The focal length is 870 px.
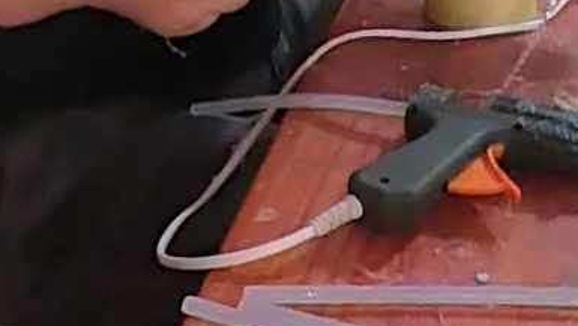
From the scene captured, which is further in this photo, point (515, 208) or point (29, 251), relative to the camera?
point (29, 251)

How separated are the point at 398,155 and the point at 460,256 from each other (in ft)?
0.184

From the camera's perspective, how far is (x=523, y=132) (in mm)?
426

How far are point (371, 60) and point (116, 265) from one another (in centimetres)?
23.0

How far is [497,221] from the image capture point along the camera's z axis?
15.89 inches

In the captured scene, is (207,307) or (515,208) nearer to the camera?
(207,307)

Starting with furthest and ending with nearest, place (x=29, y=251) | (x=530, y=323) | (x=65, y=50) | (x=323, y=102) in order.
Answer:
(x=29, y=251), (x=65, y=50), (x=323, y=102), (x=530, y=323)

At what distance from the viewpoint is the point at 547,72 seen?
54.8 cm

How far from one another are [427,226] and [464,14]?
9.25 inches

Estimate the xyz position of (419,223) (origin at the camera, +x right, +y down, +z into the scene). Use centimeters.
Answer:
(6.0, 2.8, 39.7)

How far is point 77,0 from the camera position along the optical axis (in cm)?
52.7

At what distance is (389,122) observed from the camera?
0.482 m

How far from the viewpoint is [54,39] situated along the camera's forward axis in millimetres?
553

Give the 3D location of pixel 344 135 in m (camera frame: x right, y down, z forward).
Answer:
(0.031, -0.015, 0.478)

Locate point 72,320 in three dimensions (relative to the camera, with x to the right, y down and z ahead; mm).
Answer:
(-162, 119, 685)

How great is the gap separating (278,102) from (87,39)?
12.7 centimetres

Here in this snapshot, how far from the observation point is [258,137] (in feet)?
1.745

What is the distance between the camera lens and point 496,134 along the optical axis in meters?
0.428

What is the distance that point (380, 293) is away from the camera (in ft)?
1.188

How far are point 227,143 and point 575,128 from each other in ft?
0.945

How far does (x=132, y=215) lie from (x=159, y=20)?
0.167 metres

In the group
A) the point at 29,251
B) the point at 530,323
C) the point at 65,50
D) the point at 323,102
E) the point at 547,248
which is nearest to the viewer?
the point at 530,323

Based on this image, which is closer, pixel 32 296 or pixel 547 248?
pixel 547 248
